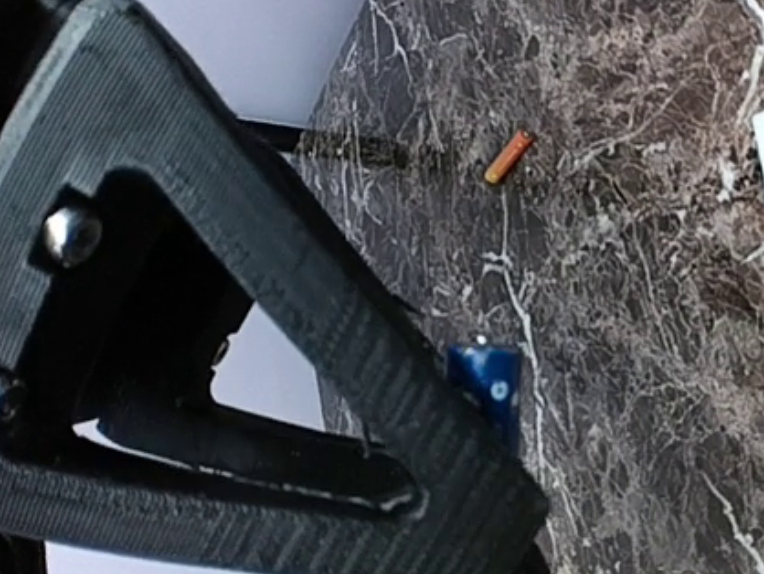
Would pulling the orange-red battery seen at [523, 138] to the left bring it closer to the centre of the photo?
Answer:
yes
Sorting items by how far they are from the camera, farthest first, does the orange-red battery seen at [523, 138] come after the blue battery seen at [487, 372]?
Answer:
no
Suppose a lens blur is added that grows stronger with distance from the camera. Which of the blue battery seen at [487, 372] or the orange-red battery seen at [523, 138] would be less blurred?
Answer:
the blue battery
